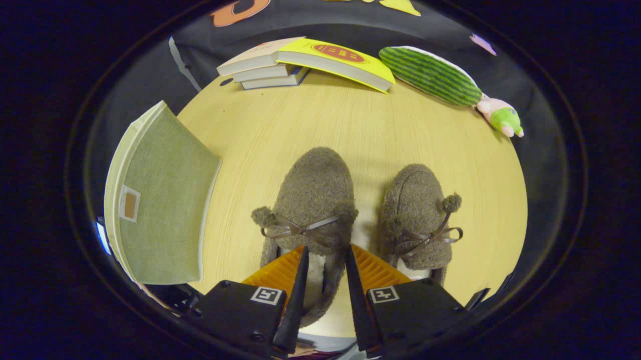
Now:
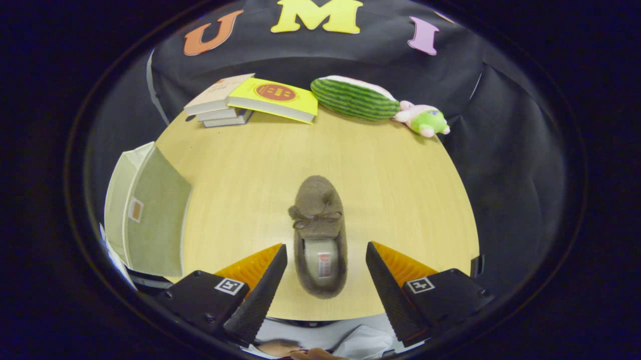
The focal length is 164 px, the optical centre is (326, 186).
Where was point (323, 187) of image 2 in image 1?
[432, 185]
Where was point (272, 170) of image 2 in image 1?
[341, 146]
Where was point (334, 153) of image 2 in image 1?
[421, 135]
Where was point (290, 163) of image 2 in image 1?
[367, 139]
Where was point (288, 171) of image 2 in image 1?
[364, 150]
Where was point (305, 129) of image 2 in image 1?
[379, 98]
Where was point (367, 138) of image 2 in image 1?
[453, 123]
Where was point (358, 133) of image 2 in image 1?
[443, 115]
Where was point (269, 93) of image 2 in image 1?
[332, 52]
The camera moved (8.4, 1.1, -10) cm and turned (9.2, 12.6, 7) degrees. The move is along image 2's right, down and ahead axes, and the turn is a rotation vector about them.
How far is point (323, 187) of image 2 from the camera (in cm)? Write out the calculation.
Match in image 1: (432, 185)
Lens distortion: too large to triangulate
Depth by eye ≈ 26.6 cm
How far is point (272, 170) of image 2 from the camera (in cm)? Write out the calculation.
Match in image 1: (341, 146)
Lens distortion: too large to triangulate
Depth by eye ≈ 35.9 cm
